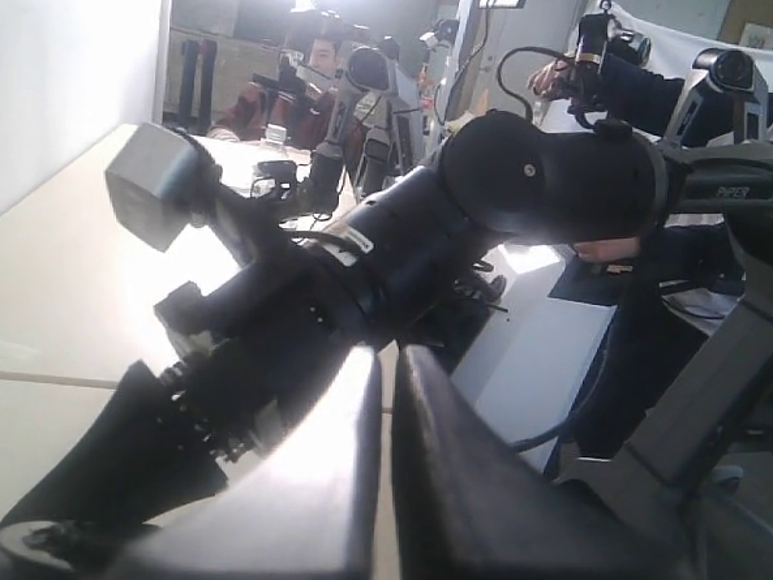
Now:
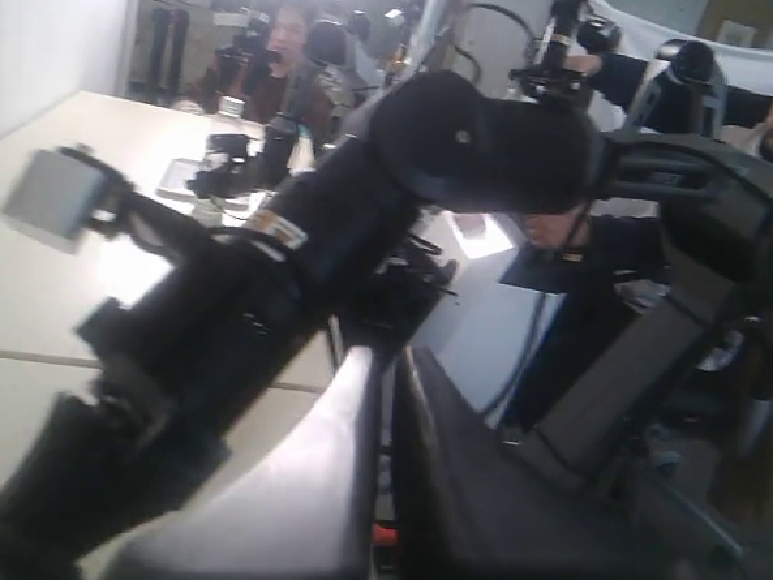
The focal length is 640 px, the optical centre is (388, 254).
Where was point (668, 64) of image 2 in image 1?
[706, 73]
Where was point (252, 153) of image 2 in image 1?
[299, 178]
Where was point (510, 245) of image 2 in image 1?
[556, 259]
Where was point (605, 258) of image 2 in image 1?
[655, 268]
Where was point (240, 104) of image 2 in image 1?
[283, 132]
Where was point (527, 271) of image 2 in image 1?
[575, 285]
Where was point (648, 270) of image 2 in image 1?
[704, 279]
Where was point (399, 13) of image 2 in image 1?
[432, 36]
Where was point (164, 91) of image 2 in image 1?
[196, 121]
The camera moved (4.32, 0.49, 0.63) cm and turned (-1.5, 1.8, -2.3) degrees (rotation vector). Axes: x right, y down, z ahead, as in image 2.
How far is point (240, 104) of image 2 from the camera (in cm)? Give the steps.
Same point in image 1: (283, 132)
Lens distortion: small
Corrected for the turn = (283, 132) rotated by (1.5, -1.8, 2.3) degrees = (267, 109)
Disparity in x = 267 - 240 = 27 px
Pixels from centre = 267 - 388 = -121 px
Depth = (focal length * move right - pixels from centre * move ahead) / disparity = (640 * 4.32 - (-121) * 0.63) / 27 = (2764.8 - (-76.23)) / 27 = 2841.03 / 27 = 105.2 cm
